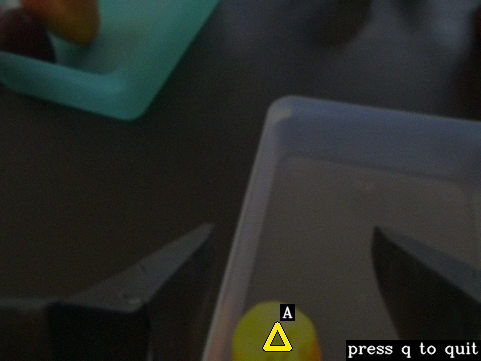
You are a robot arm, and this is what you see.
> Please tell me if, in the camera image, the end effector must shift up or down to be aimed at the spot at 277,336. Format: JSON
{"estimate": "down"}
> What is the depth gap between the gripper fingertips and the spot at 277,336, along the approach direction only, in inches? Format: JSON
{"estimate_in": 1.8}
